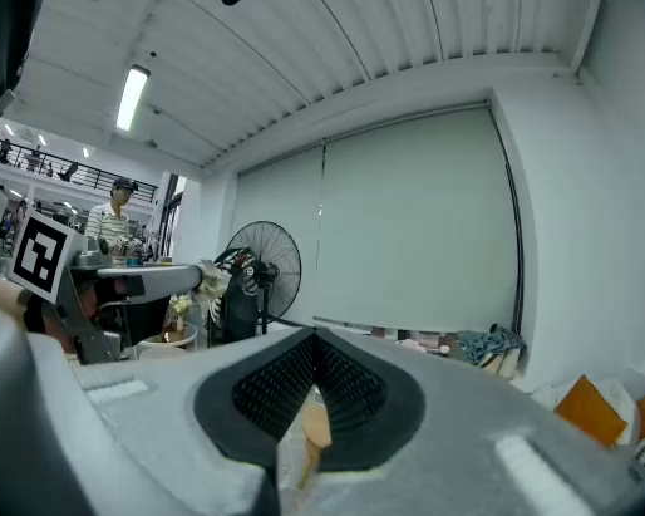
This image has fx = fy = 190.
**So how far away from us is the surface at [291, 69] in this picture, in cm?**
124.3cm.

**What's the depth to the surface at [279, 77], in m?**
1.328m.

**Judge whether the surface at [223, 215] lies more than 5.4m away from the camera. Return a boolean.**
False

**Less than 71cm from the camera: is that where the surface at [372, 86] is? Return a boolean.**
False

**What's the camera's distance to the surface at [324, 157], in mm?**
1912mm.

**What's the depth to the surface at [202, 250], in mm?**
2981mm.

